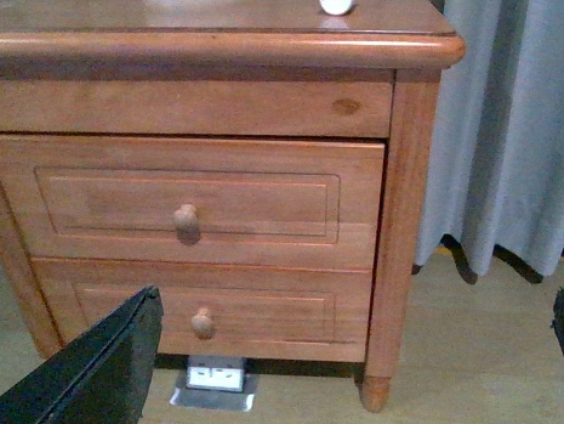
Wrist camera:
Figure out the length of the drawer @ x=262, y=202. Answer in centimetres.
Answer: I'd say 38.9 cm.
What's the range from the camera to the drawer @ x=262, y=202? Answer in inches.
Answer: Somewhere near 19.2 in.
